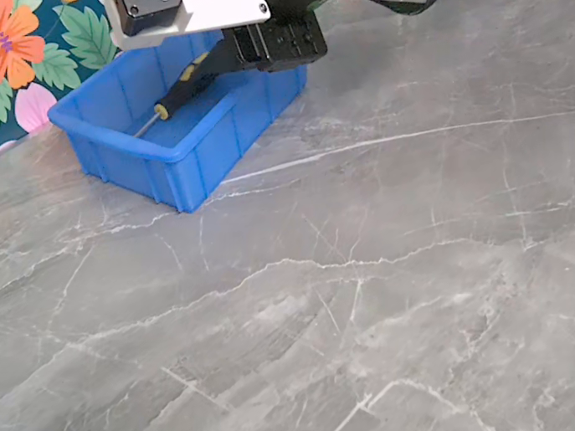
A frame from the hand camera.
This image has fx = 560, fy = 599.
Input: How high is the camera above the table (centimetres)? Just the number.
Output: 28.3
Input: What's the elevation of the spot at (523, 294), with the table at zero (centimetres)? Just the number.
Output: 0.0
